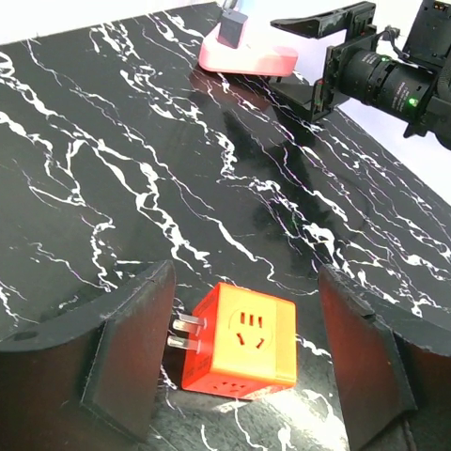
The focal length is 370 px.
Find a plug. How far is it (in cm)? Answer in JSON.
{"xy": [239, 345], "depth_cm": 22.6}
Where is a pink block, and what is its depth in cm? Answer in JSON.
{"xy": [256, 56], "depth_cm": 47.4}
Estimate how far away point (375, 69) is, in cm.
41.4
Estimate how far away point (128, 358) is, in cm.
9.7
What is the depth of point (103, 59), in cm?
39.5
